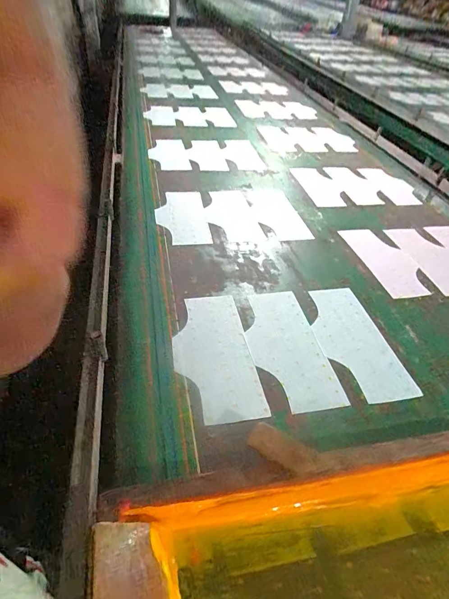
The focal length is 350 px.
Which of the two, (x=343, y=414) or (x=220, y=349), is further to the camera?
(x=220, y=349)

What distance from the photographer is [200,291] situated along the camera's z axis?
2.719ft

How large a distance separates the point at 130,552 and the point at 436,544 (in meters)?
0.41

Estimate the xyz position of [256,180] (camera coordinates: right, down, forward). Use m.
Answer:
(0.125, -0.460, 1.343)

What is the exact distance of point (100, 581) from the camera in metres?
0.36

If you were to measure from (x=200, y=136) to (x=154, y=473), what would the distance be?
1754mm

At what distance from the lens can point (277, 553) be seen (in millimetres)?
460

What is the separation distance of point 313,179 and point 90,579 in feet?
4.62

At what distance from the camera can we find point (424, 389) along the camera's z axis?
2.210ft

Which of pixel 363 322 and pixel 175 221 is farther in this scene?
pixel 175 221

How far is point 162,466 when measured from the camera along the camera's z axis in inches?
20.56

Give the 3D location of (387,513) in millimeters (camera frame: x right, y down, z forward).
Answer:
(236, 310, 504)

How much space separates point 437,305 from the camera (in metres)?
0.88

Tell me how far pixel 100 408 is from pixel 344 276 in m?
0.68

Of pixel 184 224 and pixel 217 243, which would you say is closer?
pixel 217 243

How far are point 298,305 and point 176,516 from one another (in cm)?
51.3

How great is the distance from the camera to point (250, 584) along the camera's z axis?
43.5 centimetres

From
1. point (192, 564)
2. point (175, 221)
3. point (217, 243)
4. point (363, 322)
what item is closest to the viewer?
point (192, 564)

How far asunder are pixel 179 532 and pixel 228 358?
310mm

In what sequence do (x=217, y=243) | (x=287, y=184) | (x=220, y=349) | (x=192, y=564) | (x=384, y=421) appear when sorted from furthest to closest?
(x=287, y=184)
(x=217, y=243)
(x=220, y=349)
(x=384, y=421)
(x=192, y=564)

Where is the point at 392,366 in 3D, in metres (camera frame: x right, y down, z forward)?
(0.342, 0.136, 0.706)

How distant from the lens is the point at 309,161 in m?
1.57

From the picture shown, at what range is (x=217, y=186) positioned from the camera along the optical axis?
4.435 ft
